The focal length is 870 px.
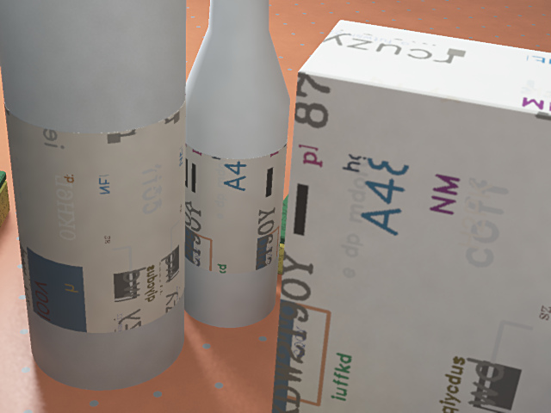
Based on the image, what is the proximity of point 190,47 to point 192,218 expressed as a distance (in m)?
0.465

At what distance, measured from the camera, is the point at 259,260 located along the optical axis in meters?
0.505

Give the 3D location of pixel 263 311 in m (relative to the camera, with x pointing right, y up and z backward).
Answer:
(-0.008, -0.064, -0.529)

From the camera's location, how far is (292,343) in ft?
1.177

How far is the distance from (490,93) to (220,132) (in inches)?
7.65

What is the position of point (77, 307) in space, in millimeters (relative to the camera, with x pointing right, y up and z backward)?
(-101, -52, -442)

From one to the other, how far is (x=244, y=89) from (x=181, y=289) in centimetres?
11.6

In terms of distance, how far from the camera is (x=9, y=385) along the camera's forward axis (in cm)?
47.0

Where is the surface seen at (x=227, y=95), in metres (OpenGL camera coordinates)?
(-0.025, 0.058, -0.450)

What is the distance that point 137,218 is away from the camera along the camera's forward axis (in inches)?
16.65

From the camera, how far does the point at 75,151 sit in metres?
0.396

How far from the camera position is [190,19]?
1.000 m

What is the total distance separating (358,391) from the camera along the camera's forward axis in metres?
0.360

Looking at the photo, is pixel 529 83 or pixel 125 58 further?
pixel 125 58

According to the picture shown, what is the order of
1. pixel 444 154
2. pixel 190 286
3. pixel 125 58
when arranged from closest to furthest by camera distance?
pixel 444 154
pixel 125 58
pixel 190 286

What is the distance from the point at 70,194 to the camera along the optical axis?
0.408m

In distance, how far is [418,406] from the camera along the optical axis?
13.94 inches

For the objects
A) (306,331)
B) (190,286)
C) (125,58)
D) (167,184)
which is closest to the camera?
(306,331)

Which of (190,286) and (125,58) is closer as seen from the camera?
(125,58)

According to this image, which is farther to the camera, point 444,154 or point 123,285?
point 123,285

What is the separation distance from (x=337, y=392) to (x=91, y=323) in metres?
0.147

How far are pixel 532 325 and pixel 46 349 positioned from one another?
10.46 inches

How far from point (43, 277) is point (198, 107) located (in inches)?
4.67
